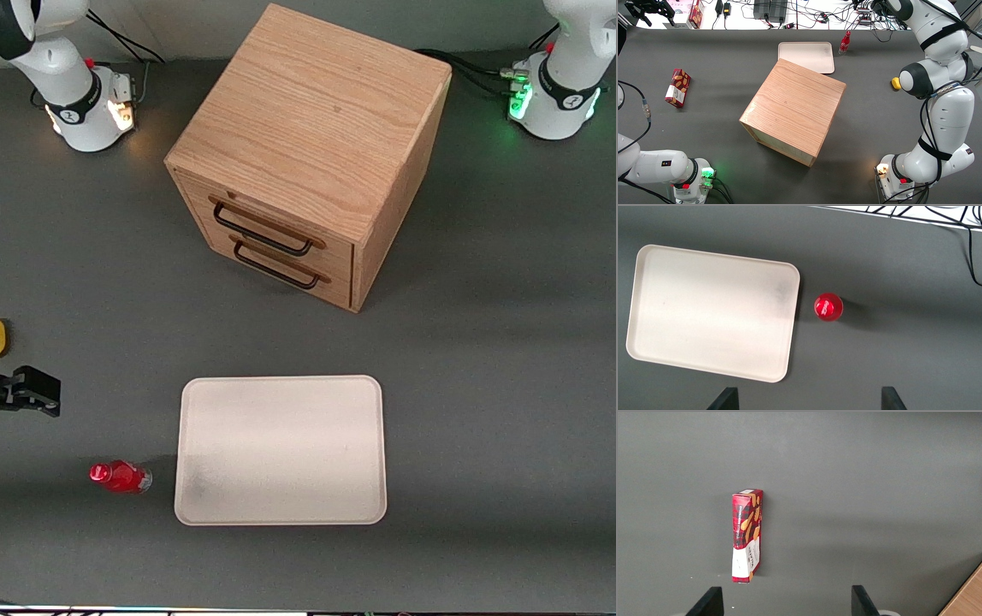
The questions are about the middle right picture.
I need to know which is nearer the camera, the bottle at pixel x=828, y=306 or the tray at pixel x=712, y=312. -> the bottle
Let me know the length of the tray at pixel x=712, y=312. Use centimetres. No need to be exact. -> ~39 centimetres
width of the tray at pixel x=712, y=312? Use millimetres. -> ~269 millimetres
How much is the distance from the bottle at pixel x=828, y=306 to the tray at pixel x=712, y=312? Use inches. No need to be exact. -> ~13 inches
